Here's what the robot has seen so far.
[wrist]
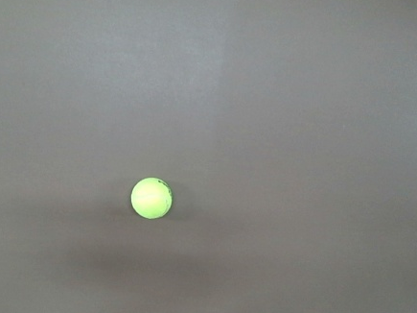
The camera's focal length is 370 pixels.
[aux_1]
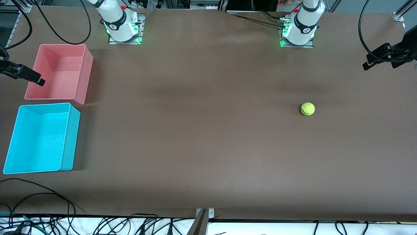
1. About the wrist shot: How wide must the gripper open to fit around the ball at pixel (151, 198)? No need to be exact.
7 cm
